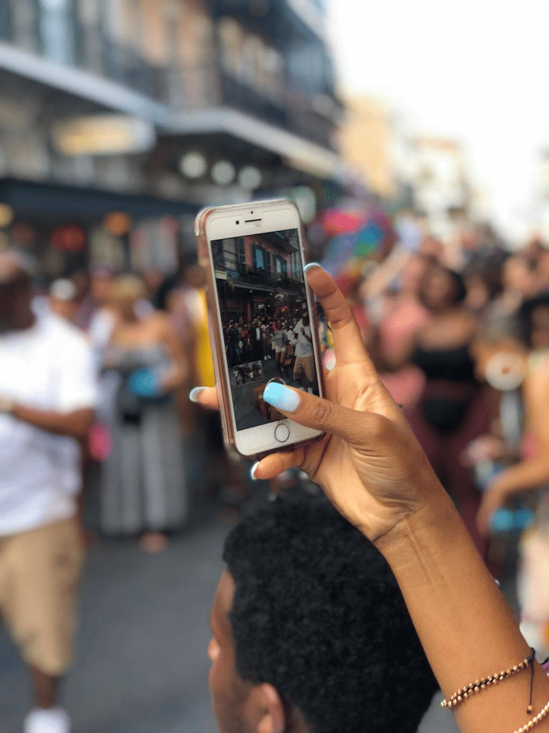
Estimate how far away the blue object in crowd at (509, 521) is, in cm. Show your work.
Endpoints: (490, 519), (533, 519)
True size ≈ 22.9 cm
Size in pixels = 533 − 490 = 43 px
Focal length ≈ 770 px
Depth = focal length × true size ÷ size in pixels = 770 × 22.9 ÷ 43 = 410.1 cm
